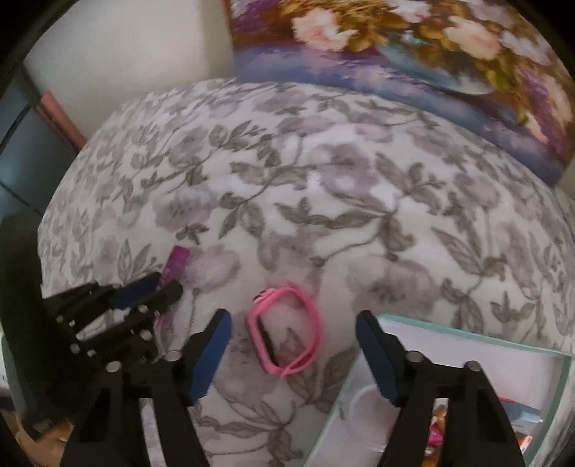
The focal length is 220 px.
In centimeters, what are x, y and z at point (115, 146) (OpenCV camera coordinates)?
(-36.0, -21.8, 30.4)

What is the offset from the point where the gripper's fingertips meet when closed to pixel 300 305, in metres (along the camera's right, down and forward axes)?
(0.005, 0.003, 0.032)

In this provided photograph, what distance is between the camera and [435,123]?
8.36 inches

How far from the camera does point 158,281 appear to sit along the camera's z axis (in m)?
0.177

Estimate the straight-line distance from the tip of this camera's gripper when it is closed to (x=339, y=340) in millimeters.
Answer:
48

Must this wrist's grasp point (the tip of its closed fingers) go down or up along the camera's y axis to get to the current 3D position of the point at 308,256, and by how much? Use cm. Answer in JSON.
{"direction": "up", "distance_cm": 3.4}

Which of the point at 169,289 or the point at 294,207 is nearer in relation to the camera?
the point at 169,289

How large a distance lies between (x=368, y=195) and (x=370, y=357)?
0.142 meters

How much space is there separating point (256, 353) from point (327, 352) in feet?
0.174

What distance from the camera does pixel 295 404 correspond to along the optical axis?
0.136 m

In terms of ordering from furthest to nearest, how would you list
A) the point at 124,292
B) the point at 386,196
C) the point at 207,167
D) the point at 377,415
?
the point at 207,167 > the point at 386,196 > the point at 124,292 > the point at 377,415

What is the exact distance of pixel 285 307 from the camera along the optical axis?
163mm

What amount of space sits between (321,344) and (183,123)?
353 mm

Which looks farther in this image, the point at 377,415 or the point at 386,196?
the point at 386,196

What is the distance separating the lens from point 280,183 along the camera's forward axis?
201 mm

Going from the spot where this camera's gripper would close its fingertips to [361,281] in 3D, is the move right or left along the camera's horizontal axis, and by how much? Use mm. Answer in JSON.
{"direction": "right", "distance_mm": 52}

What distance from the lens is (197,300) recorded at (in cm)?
17.4

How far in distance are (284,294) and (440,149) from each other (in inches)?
9.38

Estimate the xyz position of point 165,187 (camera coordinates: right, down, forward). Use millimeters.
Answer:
(-151, -79, 225)

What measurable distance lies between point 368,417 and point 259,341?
10.1 cm

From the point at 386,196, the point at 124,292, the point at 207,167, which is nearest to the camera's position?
the point at 124,292

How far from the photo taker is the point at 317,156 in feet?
0.683

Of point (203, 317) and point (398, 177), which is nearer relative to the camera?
point (203, 317)

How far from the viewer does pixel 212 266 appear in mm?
182

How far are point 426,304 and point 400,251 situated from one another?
0.158ft

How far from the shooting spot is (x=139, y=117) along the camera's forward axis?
329mm

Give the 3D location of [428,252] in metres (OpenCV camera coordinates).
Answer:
(0.116, 0.000, 0.160)
